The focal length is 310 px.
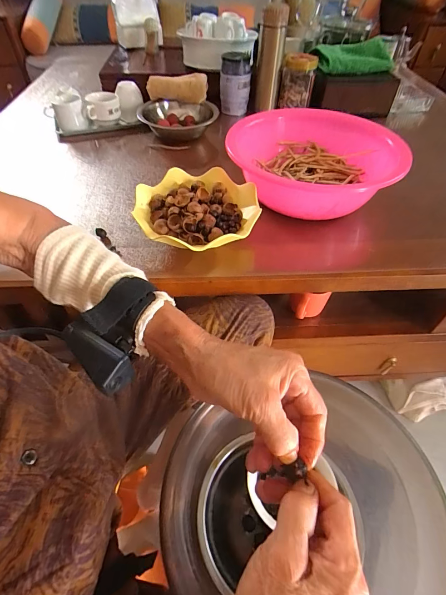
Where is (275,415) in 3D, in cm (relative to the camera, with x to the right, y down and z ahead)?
(3.5, 7.8, 20.9)

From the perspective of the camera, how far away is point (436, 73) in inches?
73.58

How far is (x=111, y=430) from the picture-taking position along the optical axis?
1.316ft

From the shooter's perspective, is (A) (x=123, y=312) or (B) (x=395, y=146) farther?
(B) (x=395, y=146)

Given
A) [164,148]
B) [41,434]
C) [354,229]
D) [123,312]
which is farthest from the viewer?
[164,148]

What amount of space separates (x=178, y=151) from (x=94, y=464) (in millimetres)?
674

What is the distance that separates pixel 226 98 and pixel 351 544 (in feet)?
3.24

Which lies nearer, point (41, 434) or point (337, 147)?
point (41, 434)

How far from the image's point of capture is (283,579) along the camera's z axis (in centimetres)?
16.6

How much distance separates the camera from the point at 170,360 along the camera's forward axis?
0.26 meters

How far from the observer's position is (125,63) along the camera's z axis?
1.03 metres

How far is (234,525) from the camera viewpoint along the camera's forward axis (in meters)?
0.32

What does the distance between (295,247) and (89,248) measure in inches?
13.66

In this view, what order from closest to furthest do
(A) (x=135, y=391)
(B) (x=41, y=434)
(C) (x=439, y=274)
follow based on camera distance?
(B) (x=41, y=434), (A) (x=135, y=391), (C) (x=439, y=274)

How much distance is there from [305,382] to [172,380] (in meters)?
0.26

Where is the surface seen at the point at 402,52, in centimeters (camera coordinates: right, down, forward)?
(71.0, -97.0, 124.5)

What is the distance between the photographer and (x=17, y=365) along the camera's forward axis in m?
0.31

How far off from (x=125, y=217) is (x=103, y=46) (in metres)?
1.81

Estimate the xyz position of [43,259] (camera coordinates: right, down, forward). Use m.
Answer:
(-0.158, -0.033, 0.276)

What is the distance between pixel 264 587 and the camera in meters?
0.17

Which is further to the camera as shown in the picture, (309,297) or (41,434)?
(309,297)

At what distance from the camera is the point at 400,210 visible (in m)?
0.60

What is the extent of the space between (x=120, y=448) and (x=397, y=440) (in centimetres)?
31.6
